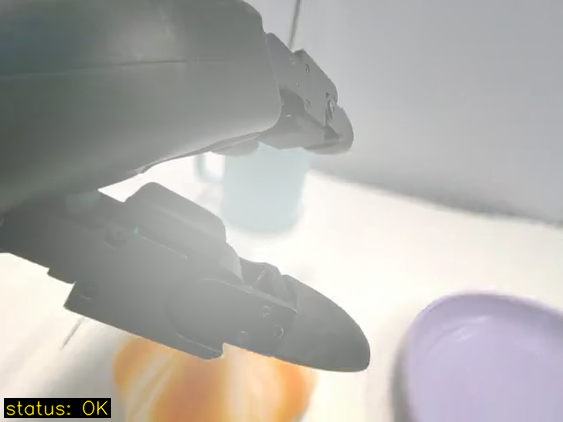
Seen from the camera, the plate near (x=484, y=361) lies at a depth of 23.3 centimeters.
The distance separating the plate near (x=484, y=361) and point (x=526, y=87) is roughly 30.5 centimeters.
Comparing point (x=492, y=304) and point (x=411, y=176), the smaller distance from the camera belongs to point (x=492, y=304).
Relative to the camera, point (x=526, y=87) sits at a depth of 37.4 centimeters.
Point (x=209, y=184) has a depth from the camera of 38.7 centimeters.
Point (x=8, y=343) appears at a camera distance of 19.7 centimeters.
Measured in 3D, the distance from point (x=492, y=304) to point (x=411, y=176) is 22.6 centimeters.
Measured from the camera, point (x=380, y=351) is 23.4 centimeters away.
